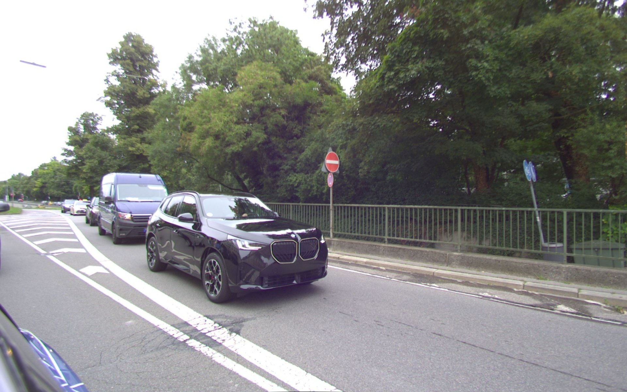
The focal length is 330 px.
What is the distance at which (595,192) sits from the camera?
35.9ft

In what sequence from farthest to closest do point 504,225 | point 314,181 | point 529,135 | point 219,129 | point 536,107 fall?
point 314,181, point 219,129, point 529,135, point 504,225, point 536,107

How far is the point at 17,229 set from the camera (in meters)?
17.7

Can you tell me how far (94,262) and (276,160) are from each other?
496 inches

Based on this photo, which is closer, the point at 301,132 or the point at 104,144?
the point at 301,132

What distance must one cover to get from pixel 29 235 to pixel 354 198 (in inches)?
591

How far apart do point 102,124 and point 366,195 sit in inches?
2259

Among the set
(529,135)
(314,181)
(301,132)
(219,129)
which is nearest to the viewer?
(529,135)

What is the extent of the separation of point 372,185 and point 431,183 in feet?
9.12

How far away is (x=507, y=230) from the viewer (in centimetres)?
1194

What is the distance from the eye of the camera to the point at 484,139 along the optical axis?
11.9 meters

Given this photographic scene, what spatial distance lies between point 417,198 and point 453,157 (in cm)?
219

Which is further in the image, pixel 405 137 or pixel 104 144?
pixel 104 144

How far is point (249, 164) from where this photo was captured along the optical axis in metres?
24.6

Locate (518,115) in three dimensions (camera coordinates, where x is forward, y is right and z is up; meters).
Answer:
(12.27, 7.90, 2.92)

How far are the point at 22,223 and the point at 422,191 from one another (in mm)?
25750

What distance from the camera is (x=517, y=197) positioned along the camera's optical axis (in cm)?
1179

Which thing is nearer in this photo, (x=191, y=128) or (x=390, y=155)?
(x=390, y=155)

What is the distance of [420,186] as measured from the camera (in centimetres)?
1487

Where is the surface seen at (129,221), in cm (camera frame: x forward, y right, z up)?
(1076, -591, -86)

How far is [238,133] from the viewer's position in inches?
642

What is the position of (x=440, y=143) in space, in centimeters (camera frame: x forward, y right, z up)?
(1253, 506, 191)

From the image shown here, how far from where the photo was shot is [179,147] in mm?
25491
